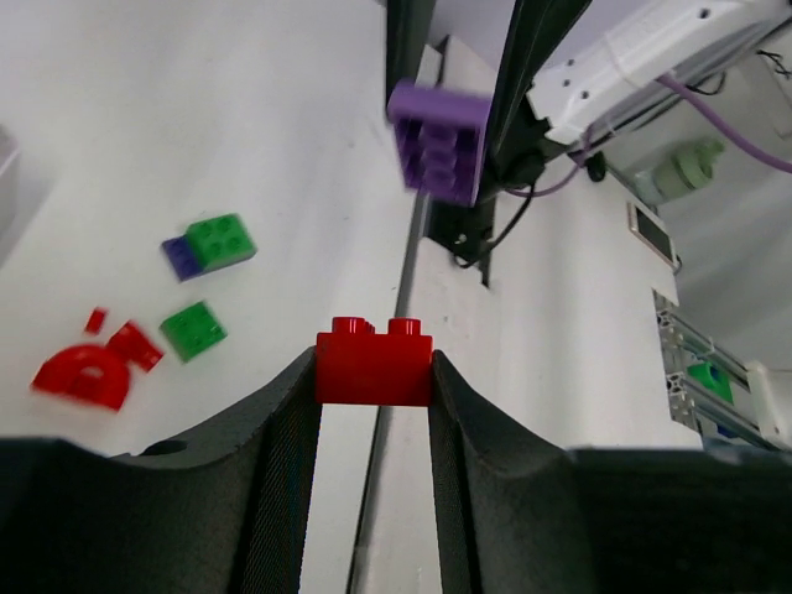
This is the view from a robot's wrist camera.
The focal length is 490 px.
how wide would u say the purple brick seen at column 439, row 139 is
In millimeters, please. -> Probably around 31 mm.
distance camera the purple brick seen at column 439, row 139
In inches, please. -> Close to 6.4 in.
